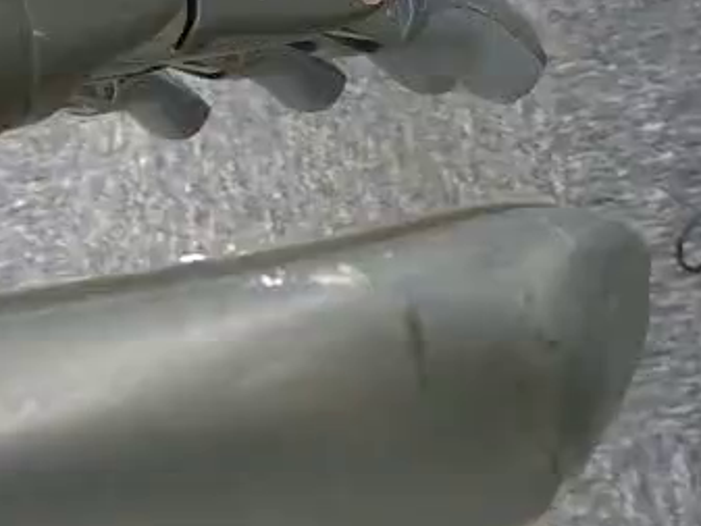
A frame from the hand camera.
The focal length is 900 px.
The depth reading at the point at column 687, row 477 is 54.2cm.
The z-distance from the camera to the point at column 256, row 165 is 72.3cm.
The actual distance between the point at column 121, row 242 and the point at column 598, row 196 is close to 38.3cm.
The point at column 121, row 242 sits 74.6cm from the camera.
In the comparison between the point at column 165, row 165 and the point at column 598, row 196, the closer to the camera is the point at column 598, row 196.
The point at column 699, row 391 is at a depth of 55.4cm.
